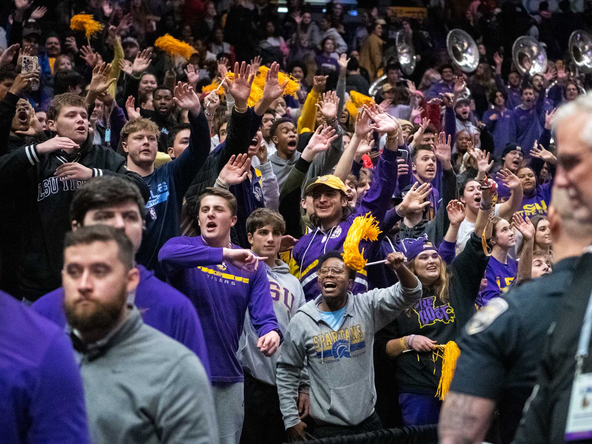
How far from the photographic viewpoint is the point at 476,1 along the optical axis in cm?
3358

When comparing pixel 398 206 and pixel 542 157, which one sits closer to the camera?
pixel 398 206

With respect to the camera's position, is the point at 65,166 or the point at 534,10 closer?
the point at 65,166

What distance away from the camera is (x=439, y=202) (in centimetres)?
1413

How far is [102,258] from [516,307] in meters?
1.30

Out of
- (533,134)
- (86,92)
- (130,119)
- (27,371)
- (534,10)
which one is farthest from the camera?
(534,10)

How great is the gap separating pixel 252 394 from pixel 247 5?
17807 mm

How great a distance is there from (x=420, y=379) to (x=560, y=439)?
7.02m

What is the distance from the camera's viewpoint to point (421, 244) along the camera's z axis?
11716 mm

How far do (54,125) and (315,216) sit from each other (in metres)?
2.25

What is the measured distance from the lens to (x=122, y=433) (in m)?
4.78

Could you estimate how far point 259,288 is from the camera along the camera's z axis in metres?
9.61

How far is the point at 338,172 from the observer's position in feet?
40.6

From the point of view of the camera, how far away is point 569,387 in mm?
3930

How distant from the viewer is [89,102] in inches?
487

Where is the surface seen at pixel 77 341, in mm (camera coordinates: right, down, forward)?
(-672, 368, 5084)

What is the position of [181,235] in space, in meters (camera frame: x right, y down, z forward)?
(-0.74, 0.09, 10.65)

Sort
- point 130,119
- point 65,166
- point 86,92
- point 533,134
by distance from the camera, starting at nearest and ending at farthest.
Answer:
point 65,166
point 130,119
point 86,92
point 533,134

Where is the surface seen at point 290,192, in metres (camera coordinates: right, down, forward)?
(-0.04, -0.23, 12.98)

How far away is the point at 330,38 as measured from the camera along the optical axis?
2689cm

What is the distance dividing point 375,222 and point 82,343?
6.56m

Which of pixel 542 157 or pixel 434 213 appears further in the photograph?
pixel 542 157

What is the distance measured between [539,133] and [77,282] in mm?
18637
